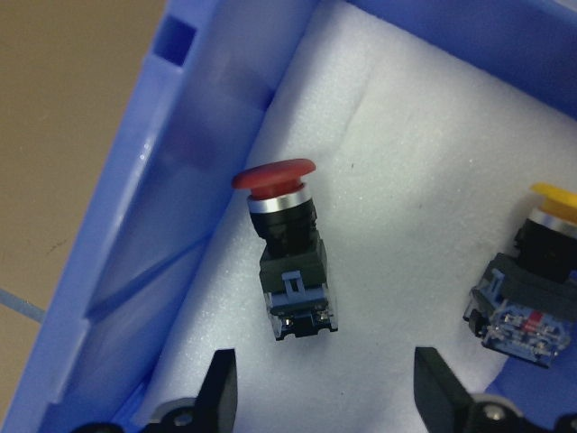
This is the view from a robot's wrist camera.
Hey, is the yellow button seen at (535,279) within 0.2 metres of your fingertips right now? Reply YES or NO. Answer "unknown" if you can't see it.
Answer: YES
